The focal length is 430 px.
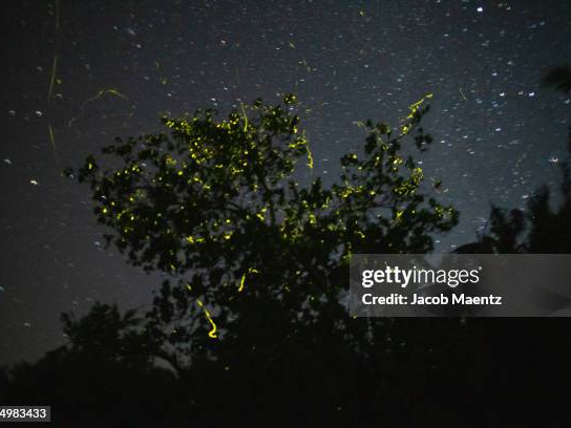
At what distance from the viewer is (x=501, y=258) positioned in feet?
27.2

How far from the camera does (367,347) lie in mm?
7827

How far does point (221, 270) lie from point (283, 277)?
1.14 m

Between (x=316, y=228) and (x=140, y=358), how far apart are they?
4.10 meters

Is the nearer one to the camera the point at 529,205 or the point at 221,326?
the point at 221,326

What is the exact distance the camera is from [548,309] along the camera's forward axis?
762 cm

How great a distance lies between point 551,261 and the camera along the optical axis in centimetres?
787

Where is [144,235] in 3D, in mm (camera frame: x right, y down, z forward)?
(-2744, 418, 8408)

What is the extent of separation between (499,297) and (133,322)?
676 cm

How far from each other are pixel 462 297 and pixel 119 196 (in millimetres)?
6918

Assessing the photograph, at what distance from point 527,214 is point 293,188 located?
4946 millimetres

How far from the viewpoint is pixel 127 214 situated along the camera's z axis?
27.9 ft

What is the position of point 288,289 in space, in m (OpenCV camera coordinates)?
(0.05, 1.37, 7.84)

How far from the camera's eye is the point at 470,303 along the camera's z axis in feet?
26.6

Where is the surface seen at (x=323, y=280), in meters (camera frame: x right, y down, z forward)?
(0.70, 1.22, 7.87)

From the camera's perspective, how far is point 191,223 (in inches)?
326

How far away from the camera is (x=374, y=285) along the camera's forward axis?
7794mm

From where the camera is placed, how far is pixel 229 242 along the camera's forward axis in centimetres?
803

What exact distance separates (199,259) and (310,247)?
6.77ft
